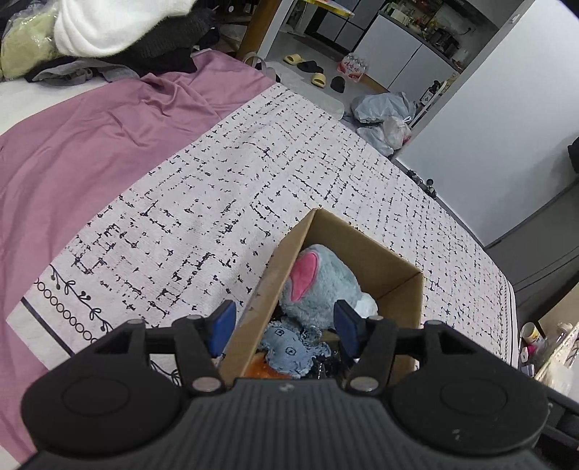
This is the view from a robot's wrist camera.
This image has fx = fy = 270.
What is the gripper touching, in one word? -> Unclear
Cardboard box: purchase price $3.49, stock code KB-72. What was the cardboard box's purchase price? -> $3.49
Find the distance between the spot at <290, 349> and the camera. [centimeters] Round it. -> Roughly 23 centimetres
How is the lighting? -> Bright and fairly even
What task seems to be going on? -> Sorting soft toys with a box
